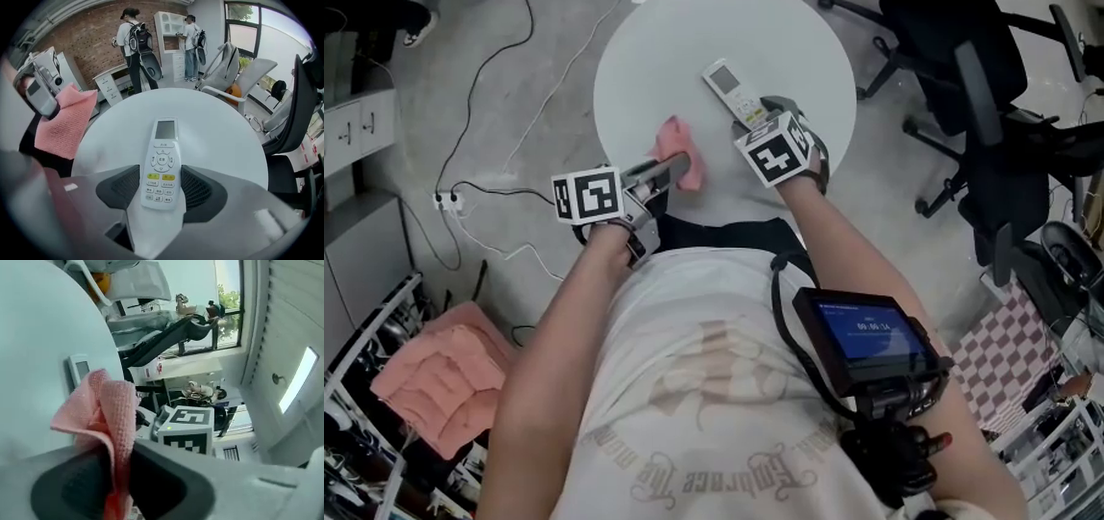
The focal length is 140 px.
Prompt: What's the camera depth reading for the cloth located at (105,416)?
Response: 0.095 meters

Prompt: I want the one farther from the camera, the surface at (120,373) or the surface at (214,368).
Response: the surface at (214,368)

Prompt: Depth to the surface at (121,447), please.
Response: 0.092 meters

